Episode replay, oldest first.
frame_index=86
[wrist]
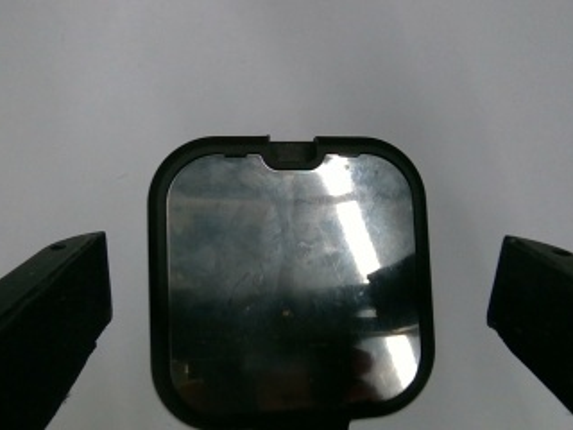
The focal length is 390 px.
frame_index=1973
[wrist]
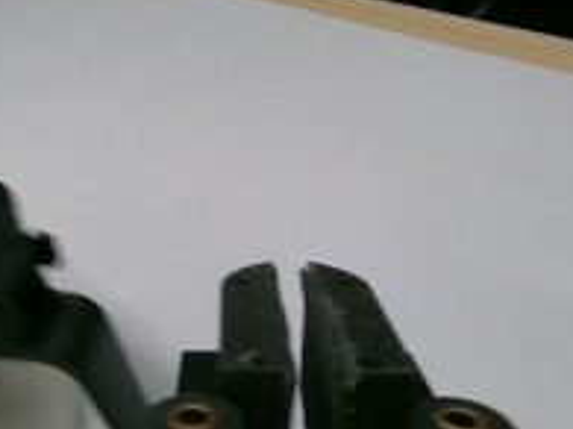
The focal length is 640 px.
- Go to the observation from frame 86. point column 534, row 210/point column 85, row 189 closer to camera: Point column 85, row 189.
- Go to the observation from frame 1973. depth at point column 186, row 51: 428 mm.
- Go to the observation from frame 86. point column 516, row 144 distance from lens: 224 mm.
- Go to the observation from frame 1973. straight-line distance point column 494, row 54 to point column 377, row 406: 402 mm.
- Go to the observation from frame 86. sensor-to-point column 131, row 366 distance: 174 mm.
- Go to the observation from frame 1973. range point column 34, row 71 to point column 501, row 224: 308 mm.
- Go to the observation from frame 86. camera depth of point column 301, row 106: 199 mm.
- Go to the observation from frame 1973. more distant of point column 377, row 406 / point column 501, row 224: Point column 501, row 224.
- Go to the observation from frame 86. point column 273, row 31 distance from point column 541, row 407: 243 mm.
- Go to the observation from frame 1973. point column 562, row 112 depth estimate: 347 mm.
